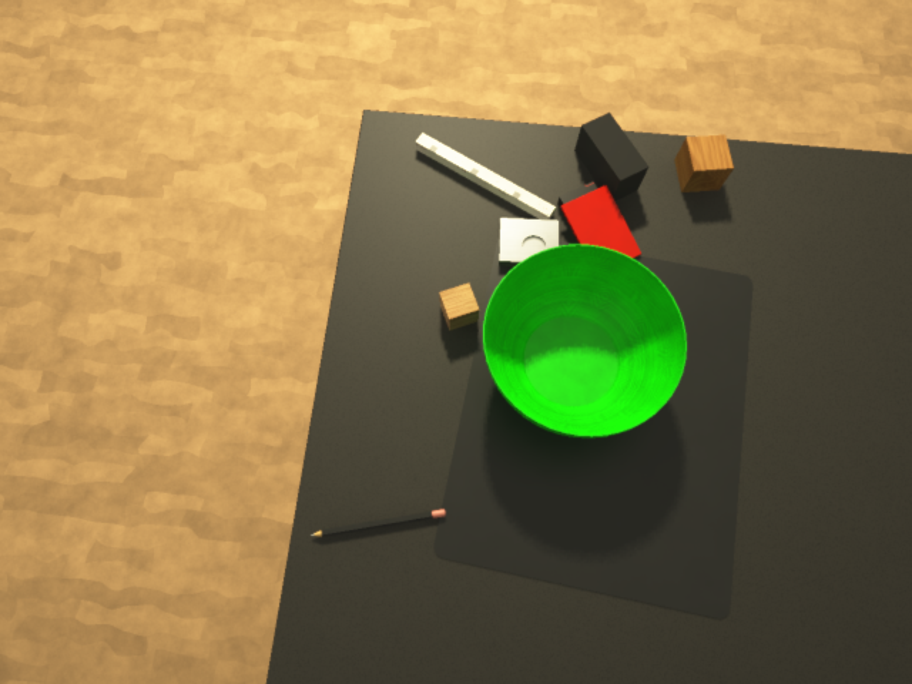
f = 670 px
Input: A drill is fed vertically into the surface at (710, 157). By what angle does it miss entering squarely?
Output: 0°
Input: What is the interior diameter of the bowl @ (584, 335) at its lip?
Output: 0.215 metres
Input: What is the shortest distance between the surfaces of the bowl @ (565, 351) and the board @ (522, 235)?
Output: 0.044 metres
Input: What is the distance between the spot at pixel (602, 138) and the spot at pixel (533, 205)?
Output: 0.120 metres
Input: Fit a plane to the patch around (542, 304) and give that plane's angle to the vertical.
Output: 45°
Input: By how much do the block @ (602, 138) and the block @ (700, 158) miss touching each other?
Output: 0.057 metres
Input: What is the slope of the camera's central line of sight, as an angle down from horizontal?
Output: 71°
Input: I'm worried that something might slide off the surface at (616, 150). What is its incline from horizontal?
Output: 0°
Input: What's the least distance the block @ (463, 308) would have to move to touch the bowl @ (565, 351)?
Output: 0.029 metres
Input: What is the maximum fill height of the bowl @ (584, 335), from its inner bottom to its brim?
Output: 0.090 metres
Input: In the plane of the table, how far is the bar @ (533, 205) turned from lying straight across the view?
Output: 33°
